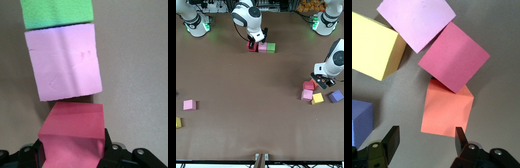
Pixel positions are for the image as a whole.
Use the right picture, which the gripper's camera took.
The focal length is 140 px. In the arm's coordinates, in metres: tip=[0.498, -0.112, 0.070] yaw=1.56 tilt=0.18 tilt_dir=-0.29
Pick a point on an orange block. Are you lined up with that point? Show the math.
Orange block: pixel (446, 111)
Spot straight below the gripper: (428, 128)
Gap right in the image ≈ 0.023 m
Gap up in the image ≈ 0.025 m
Image right, in the arm's axes = (cos(yaw), sin(yaw)) = (cos(1.56), sin(1.56)) = (0.011, 1.000)
Image up, in the arm's axes = (-sin(yaw), cos(yaw)) = (-1.000, 0.011)
Move = gap right × image right + gap up × image up = 0.023 × (0.011, 1.000) + 0.025 × (-1.000, 0.011) = (-0.025, 0.023) m
Goal = tip + move = (0.498, -0.112) + (-0.025, 0.023) = (0.473, -0.089) m
Distance to move = √((-0.025)² + 0.023²) = 0.034 m
Lined up (within 0.02 m)? 0.034 ≥ 0.02, so no
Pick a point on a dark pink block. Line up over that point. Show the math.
Dark pink block: pixel (453, 57)
Spot straight below the gripper: (428, 128)
Gap right in the image ≈ 0.032 m
Gap up in the image ≈ 0.092 m
Image right, in the arm's axes = (cos(yaw), sin(yaw)) = (cos(1.56), sin(1.56)) = (0.011, 1.000)
Image up, in the arm's axes = (-sin(yaw), cos(yaw)) = (-1.000, 0.011)
Move = gap right × image right + gap up × image up = 0.032 × (0.011, 1.000) + 0.092 × (-1.000, 0.011) = (-0.092, 0.033) m
Goal = tip + move = (0.498, -0.112) + (-0.092, 0.033) = (0.406, -0.079) m
Distance to move = √((-0.092)² + 0.033²) = 0.098 m
Already lined up (within 0.02 m)? 0.098 ≥ 0.02, so no
